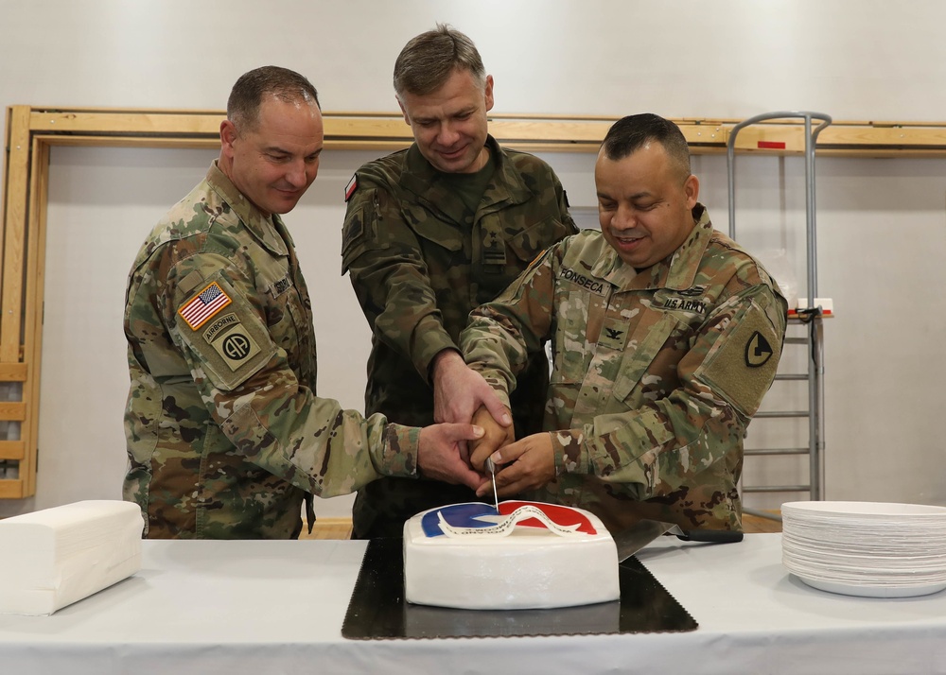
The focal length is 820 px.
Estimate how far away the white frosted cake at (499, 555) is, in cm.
113.4
